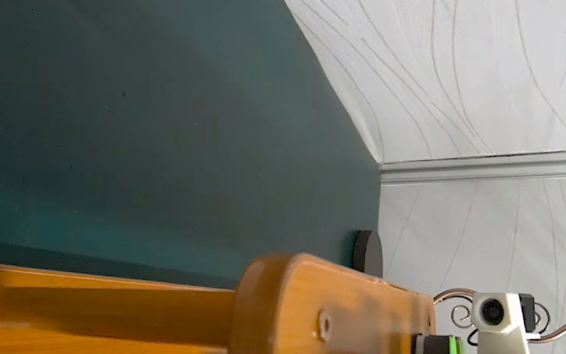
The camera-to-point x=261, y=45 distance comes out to 42.7 cm.
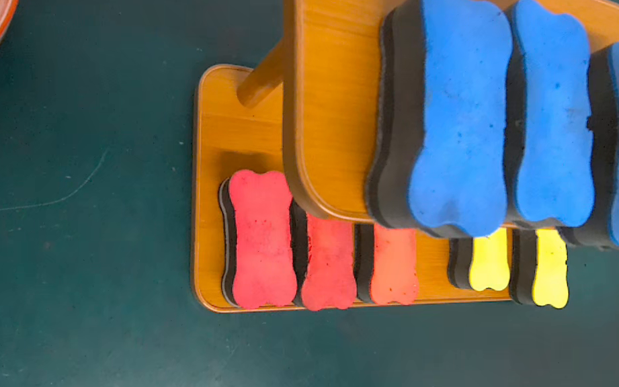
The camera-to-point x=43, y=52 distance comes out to 23.2 cm.
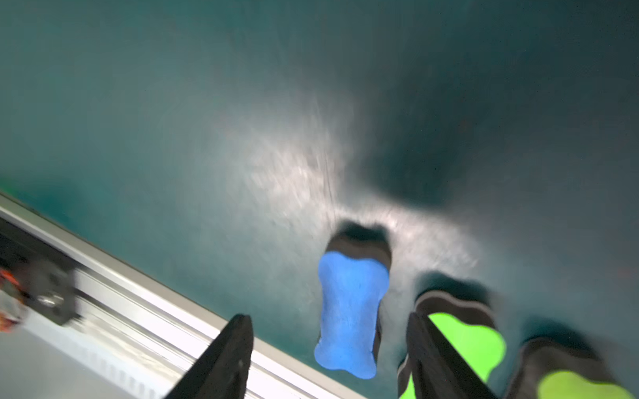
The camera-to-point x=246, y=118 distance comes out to 14.7 cm.
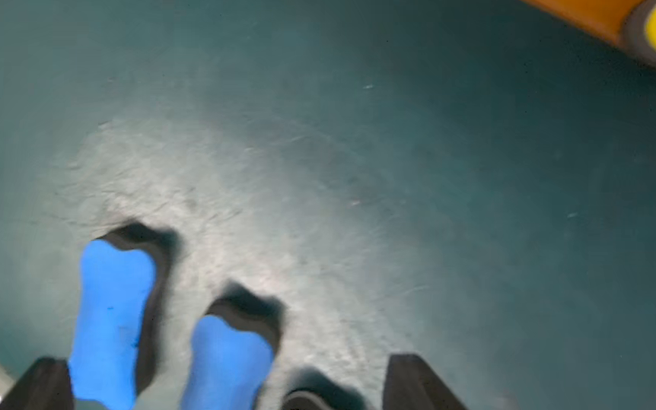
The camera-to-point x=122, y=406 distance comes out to 23.6 cm.
